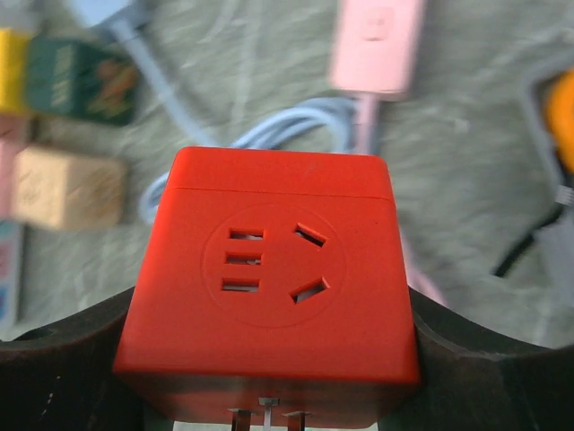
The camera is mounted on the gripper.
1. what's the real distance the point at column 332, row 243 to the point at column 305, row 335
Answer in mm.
23 mm
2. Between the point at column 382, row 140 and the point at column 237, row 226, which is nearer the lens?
the point at column 237, row 226
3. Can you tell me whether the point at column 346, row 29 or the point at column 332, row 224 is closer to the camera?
the point at column 332, row 224
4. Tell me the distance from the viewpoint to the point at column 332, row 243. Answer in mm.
92 mm
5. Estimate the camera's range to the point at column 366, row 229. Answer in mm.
95 mm
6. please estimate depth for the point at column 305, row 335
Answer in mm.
79 mm
